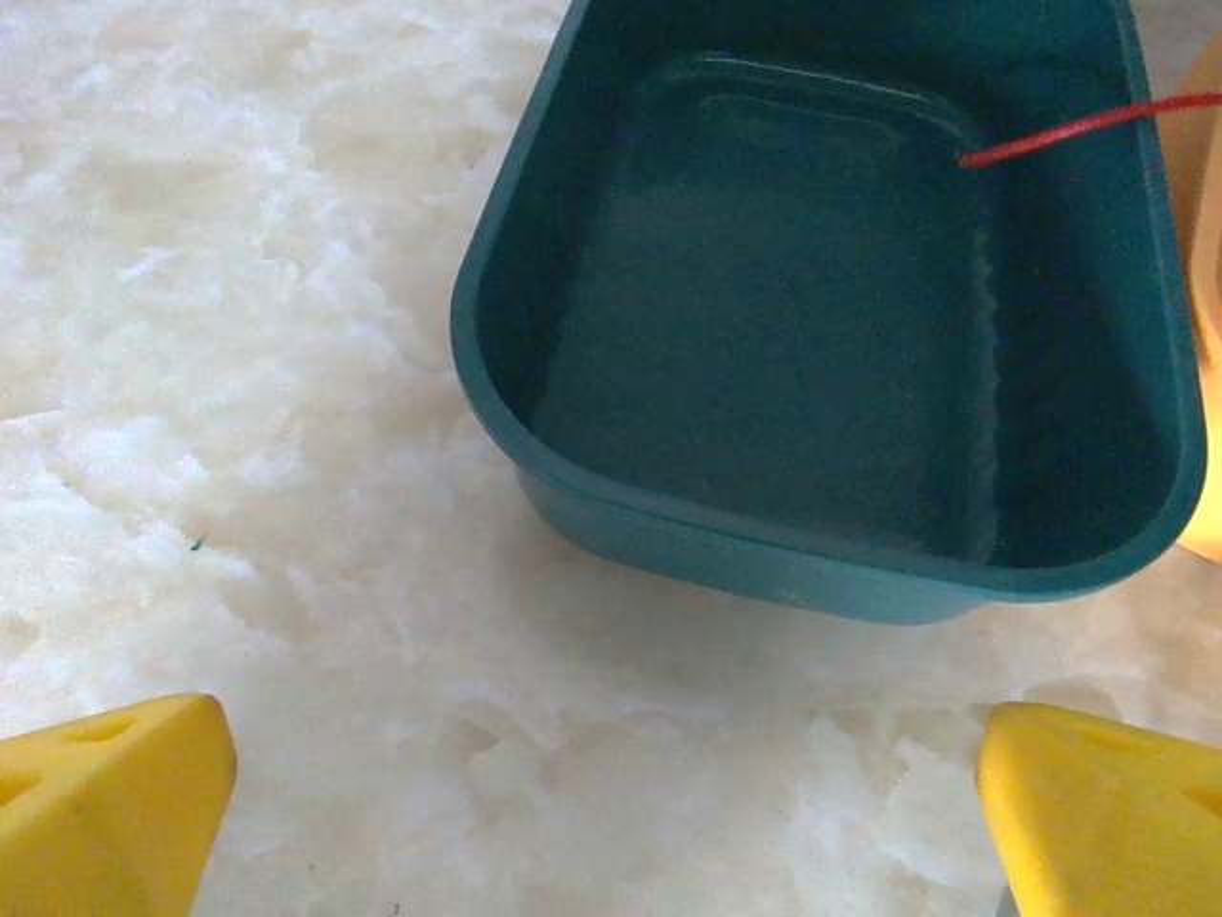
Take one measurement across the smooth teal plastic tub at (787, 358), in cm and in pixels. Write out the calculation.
True size ≈ 16.7 cm
Edges: (453, 311), (1186, 311)
Size in the image = 1186 - 453 = 733 px
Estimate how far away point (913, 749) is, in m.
0.19
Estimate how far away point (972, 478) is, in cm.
21.9
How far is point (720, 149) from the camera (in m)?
0.28
